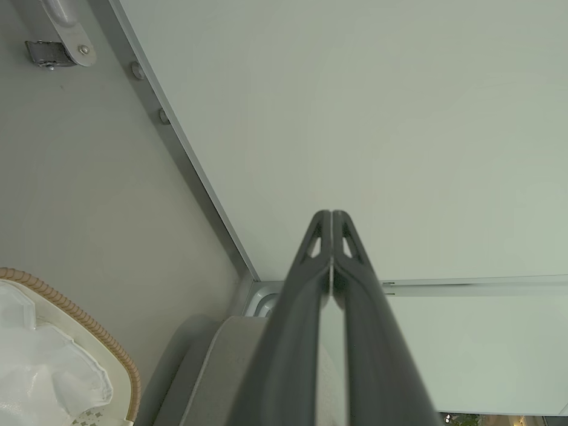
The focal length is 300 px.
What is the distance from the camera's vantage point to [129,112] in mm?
632

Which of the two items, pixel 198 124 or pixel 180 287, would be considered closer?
pixel 198 124

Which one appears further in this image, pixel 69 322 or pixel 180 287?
pixel 180 287

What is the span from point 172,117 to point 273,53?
264mm

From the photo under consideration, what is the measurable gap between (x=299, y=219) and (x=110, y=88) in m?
0.478

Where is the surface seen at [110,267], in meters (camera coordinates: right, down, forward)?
(-0.313, 0.098, 0.578)

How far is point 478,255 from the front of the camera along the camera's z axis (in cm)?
69.4

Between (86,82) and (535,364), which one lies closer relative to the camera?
(86,82)

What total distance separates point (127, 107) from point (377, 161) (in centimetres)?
52.2

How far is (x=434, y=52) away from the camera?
43.5 centimetres

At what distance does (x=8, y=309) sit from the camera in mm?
335

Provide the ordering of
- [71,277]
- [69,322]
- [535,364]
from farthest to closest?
[535,364]
[71,277]
[69,322]

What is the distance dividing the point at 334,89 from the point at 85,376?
0.579 m

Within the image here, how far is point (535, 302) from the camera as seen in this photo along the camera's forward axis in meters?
0.736

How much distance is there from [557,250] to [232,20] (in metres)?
0.860

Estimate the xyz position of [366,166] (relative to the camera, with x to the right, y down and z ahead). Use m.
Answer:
(0.177, -0.099, 0.608)

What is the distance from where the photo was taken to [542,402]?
1104 millimetres

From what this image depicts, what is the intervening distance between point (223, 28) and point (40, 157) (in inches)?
13.78

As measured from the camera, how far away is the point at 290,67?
515mm

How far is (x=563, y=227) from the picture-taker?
0.576m

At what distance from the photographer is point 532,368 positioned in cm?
94.9

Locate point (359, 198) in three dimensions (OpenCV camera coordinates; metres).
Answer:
(0.177, -0.035, 0.666)

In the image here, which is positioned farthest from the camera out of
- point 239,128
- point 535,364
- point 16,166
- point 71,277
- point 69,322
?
point 535,364
